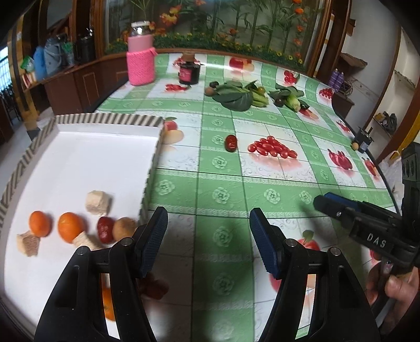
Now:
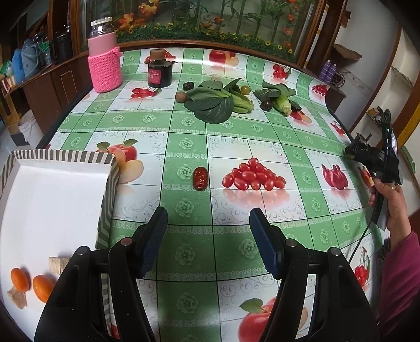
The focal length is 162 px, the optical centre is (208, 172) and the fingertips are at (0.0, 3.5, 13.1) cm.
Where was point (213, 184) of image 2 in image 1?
[240, 149]
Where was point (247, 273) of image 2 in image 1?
[273, 215]
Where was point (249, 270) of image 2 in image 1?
[274, 213]
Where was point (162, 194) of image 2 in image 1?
[200, 152]
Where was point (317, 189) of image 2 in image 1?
[325, 164]
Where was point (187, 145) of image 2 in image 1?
[218, 123]
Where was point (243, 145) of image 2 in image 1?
[262, 127]
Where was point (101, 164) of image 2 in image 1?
[150, 127]
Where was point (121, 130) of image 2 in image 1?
[161, 110]
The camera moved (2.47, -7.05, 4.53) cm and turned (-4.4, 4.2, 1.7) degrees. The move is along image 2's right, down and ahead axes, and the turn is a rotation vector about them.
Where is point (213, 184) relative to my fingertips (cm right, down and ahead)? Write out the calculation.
In image 1: (240, 149)
Lens distortion: small
With the camera's turn undone = (240, 149) rotated by (4.4, -4.2, -1.7) degrees = (227, 136)
Shift in y = 136 - 184 = -48 px
Pixels from centre = 136 - 172 = -36 px
Depth = (focal length * move down - pixels from centre * move ahead) / shift = (162 * (-7.05) - (-36) * 4.53) / (-48) = (-1142.1 - (-163.08)) / (-48) = -979.02 / (-48) = 20.4 cm
Right of the camera = (x - centre x) * depth / focal length = (213 - 208) * 20.4 / 162 = 0.6 cm
Down from the camera = (y - centre y) * depth / focal length = (184 - 172) * 20.4 / 162 = 1.5 cm
Offset = (right, down, depth) - fingertips = (0.6, 1.5, 20.4) - (0.0, 3.5, 13.1) = (0.6, -2.0, 7.3) cm
Would the fingertips close on that exact spot? no
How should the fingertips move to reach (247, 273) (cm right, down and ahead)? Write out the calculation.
In image 1: (273, 215)
Lens distortion: too large to triangulate
Estimated depth ≈ 14.2 cm
Right of the camera ≈ 4.2 cm
Down from the camera ≈ 10.6 cm
Offset = (right, down, depth) - fingertips = (4.2, 10.6, 14.2) - (0.0, 3.5, 13.1) = (4.2, 7.1, 1.1) cm
Would the fingertips close on that exact spot? no
